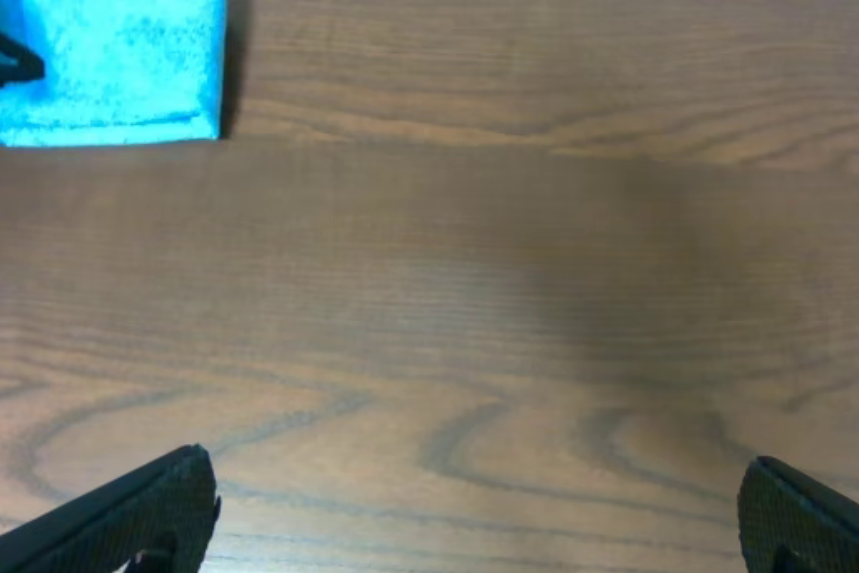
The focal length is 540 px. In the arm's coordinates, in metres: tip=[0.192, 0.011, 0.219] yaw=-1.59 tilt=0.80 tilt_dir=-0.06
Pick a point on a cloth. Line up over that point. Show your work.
Cloth: at (127, 91)
Spot straight below the gripper: (457, 504)
Gap right in the image ≈ -0.224 m
Gap up in the image ≈ 0.254 m
Image right, in the arm's axes = (cos(yaw), sin(yaw)) = (cos(-1.59), sin(-1.59)) = (-0.019, -1.000)
Image up, in the arm's axes = (-sin(yaw), cos(yaw)) = (1.000, -0.019)
Move = gap right · image right + gap up · image up = -0.224 · (-0.019, -1.000) + 0.254 · (1.000, -0.019) = (0.258, 0.219) m
Target = tip + move = (0.192, 0.011) + (0.258, 0.219) = (0.450, 0.230) m
Length of the move = √(0.258² + 0.219²) = 0.338 m
Already lined up (within 0.02 m)? 0.338 ≥ 0.02, so no
